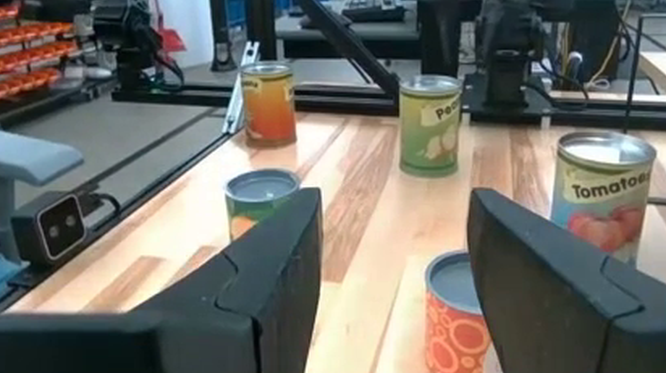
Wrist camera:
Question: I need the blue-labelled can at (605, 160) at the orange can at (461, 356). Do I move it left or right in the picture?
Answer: left

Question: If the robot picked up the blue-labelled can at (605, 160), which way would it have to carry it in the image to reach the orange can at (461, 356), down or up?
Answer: down

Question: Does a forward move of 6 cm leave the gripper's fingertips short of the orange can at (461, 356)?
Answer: yes

